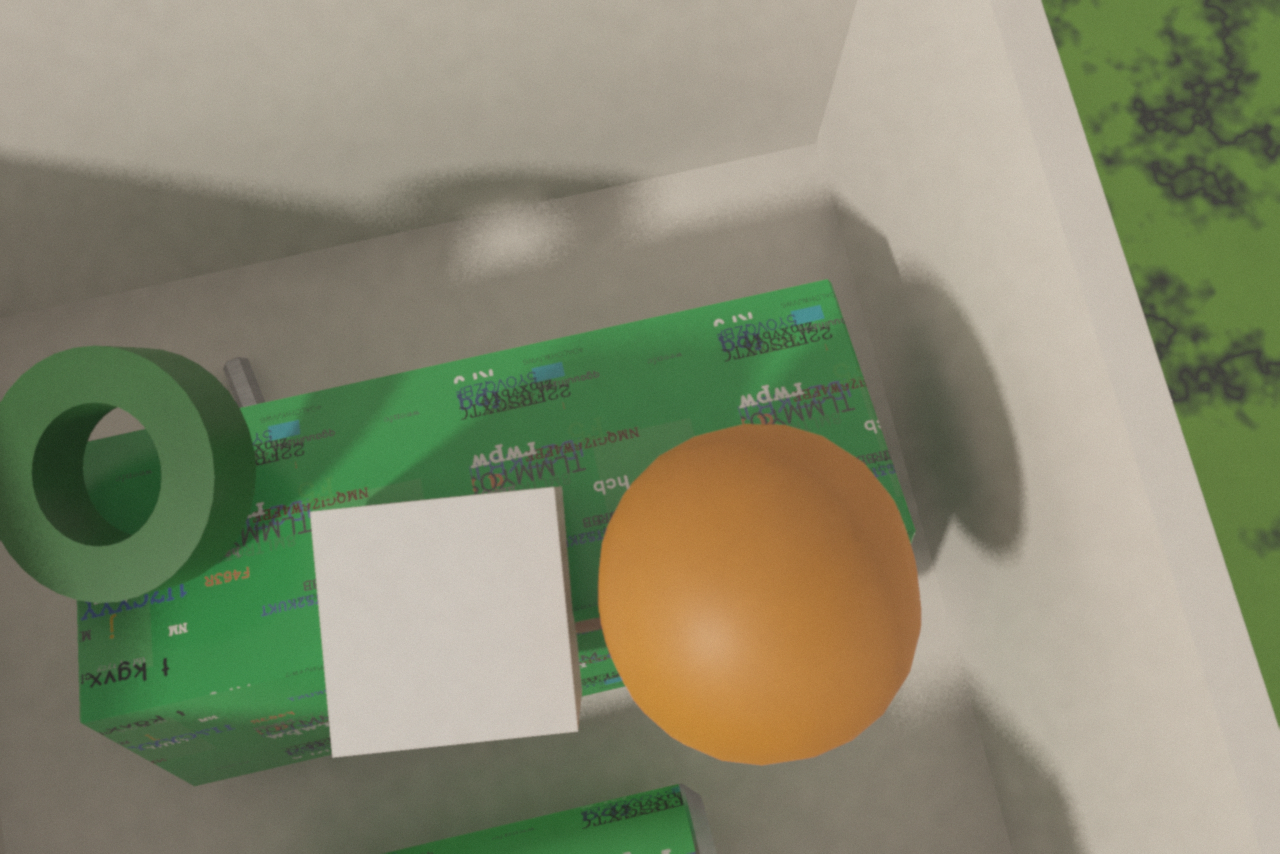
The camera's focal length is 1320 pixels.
| closer to viewer the spot at (761, 234) vs the cube @ (446, 621) | the cube @ (446, 621) |
| the cube @ (446, 621)–the spot at (832, 275) distance | 0.20 m |
| dist the spot at (486, 758) to the spot at (962, 208) | 0.21 m |
| greater camera distance (the spot at (962, 208), the spot at (1155, 768)) | the spot at (962, 208) |
